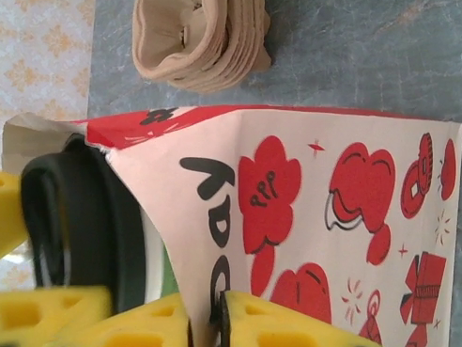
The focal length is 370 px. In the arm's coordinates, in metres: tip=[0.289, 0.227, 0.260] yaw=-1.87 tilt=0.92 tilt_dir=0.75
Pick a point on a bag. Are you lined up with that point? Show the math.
Bag: at (315, 210)
Where the gripper would land if lowered straight down: (209, 307)
Error right in the picture ≈ -0.010 m (measured parallel to the ground, though from here the point appears right of the landing spot)
Error up in the picture ≈ 0.018 m
Picture right, in the arm's axes = (cos(yaw), sin(yaw)) = (cos(-1.87), sin(-1.87)) = (-0.295, -0.956)
Picture up, in the arm's axes = (-sin(yaw), cos(yaw)) = (0.956, -0.295)
Move = error right × picture right + error up × picture up = -0.010 × (-0.295, -0.956) + 0.018 × (0.956, -0.295) = (0.020, 0.004) m
Target = tip + move = (0.289, 0.227) + (0.020, 0.004) = (0.309, 0.231) m
Distance to move = √(0.020² + 0.004²) = 0.02040 m
Lined up (within 0.02 m)? 0.02040 ≥ 0.02, so no
